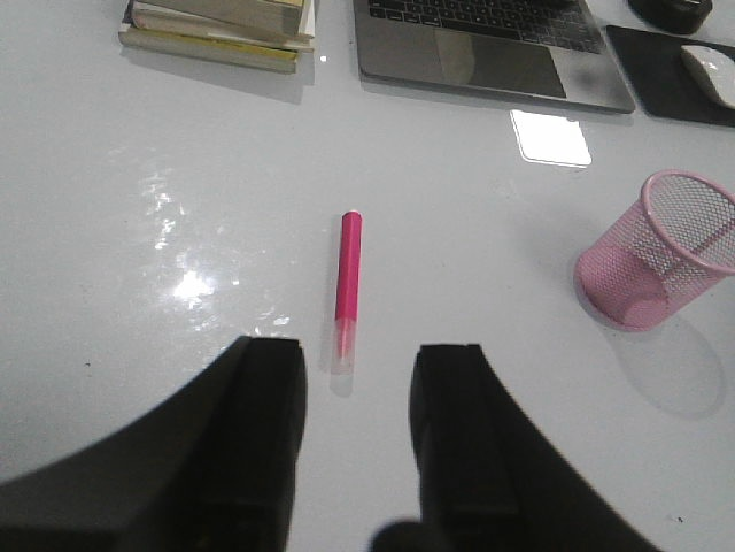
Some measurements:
<question>Which is farther away in this picture, point 701,530 or point 479,176?</question>
<answer>Point 479,176</answer>
<question>Is distance camera to point 92,176 smaller than 300 mm? (yes/no)</question>
<answer>No</answer>
<question>Looking at this photo, is point 107,284 or point 558,84 farther from where the picture was taken?</question>
<answer>Point 558,84</answer>
<question>depth from camera for point 314,291
Roughly is fine.</question>
<answer>406 mm</answer>
